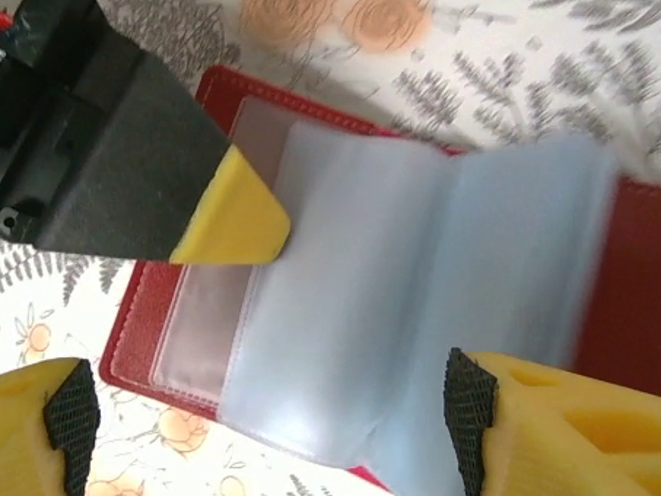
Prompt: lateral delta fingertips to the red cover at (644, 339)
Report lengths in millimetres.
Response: Best guess: 100 millimetres to the right.

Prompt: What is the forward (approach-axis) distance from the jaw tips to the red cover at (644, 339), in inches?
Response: I'd say 2 inches.

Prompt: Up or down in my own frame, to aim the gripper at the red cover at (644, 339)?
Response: You'd move down.

